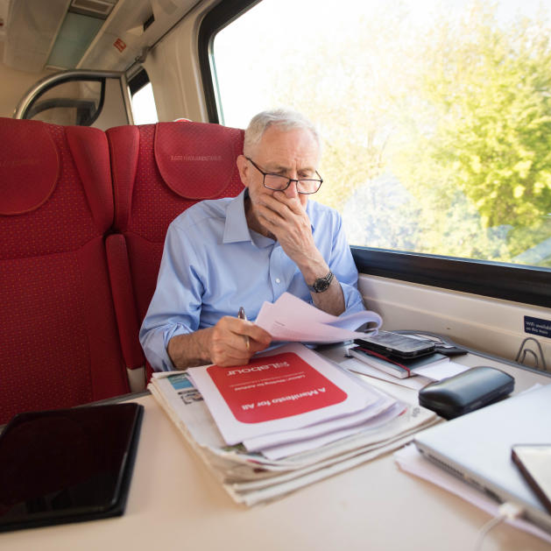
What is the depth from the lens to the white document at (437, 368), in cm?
98.0
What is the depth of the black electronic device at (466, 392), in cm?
78.1
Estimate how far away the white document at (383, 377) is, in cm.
98.1
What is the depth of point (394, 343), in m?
1.047
